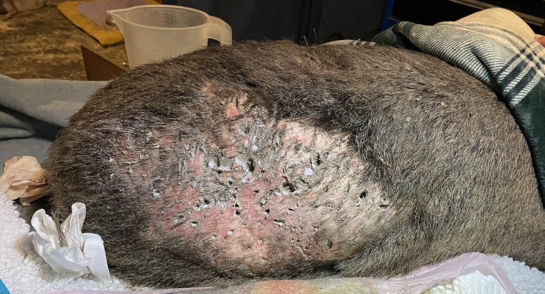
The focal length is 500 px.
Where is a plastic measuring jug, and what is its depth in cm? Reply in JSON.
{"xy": [166, 31], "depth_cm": 72.0}
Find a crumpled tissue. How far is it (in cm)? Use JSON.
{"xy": [70, 244], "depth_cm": 43.0}
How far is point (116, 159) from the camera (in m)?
0.422
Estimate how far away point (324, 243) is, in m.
0.448
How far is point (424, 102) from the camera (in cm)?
46.1
